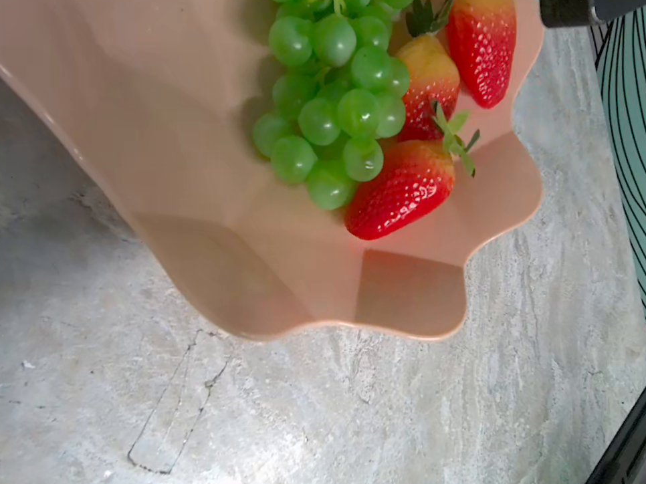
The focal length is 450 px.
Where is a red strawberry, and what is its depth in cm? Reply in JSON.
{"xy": [482, 21], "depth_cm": 22.2}
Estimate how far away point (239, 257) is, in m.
0.161
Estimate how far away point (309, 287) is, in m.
0.177
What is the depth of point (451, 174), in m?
0.207
